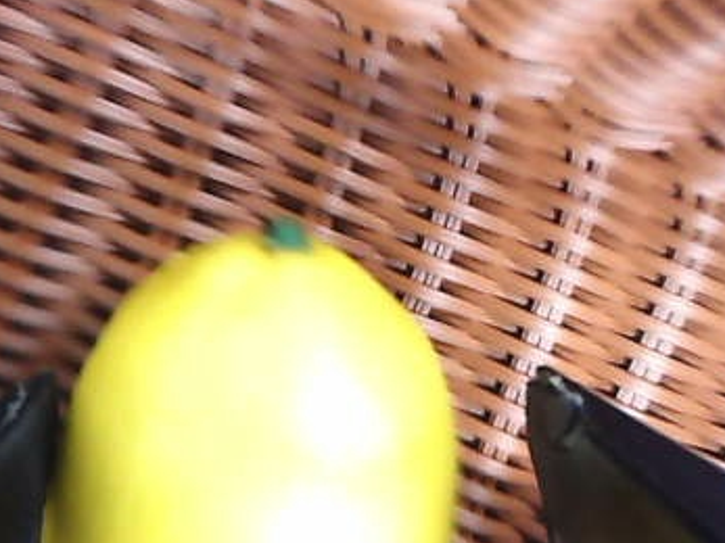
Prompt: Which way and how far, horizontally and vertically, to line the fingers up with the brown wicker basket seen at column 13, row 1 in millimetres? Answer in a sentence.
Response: Move the gripper 48 mm to the left and 48 mm up.

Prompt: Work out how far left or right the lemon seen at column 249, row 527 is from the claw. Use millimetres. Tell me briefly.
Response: About 5 mm to the left.

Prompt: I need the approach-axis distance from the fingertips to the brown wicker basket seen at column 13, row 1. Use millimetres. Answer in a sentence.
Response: It's 48 mm.

